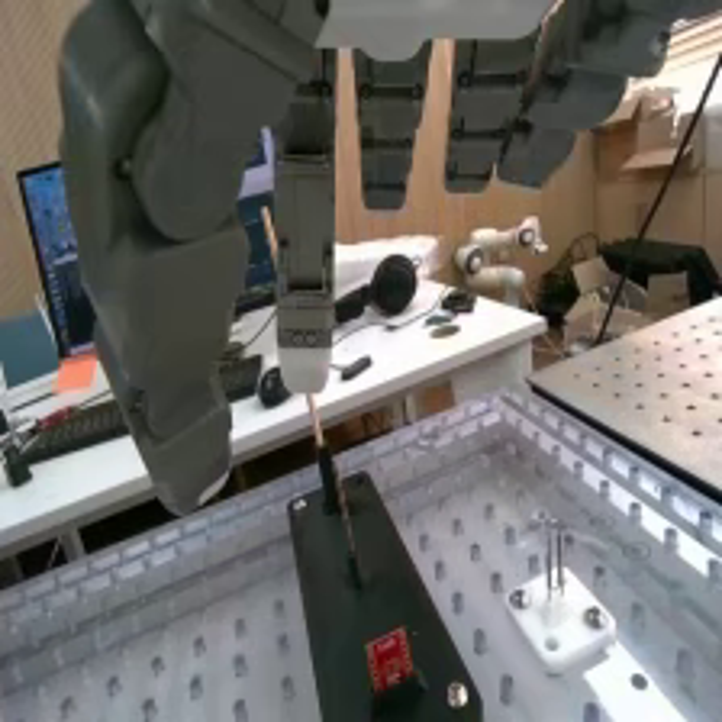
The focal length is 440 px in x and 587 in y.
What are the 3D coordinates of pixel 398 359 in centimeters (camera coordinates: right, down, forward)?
(5.9, 0.0, 80.3)

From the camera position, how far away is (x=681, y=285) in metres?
2.15

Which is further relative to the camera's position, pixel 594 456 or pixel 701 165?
pixel 701 165

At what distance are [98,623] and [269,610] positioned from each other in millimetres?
129

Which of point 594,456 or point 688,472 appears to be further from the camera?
point 594,456

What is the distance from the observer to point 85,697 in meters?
0.25

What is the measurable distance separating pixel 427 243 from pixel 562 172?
7.463 ft

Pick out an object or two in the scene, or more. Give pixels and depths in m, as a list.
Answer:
- bracket [556, 617]: 0.218 m
- small red board [391, 659]: 0.202 m

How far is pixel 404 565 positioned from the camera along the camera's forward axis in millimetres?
270

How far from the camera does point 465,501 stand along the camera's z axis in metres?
0.32

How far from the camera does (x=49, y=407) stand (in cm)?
106.8

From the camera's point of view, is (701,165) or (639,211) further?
(639,211)

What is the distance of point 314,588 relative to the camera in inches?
10.68

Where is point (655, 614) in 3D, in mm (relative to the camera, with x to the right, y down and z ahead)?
(143, 95, 216)

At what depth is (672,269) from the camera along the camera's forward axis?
202.7 centimetres

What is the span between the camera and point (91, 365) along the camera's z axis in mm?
952

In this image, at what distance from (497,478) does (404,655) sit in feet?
0.52

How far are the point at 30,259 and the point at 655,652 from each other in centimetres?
283.5
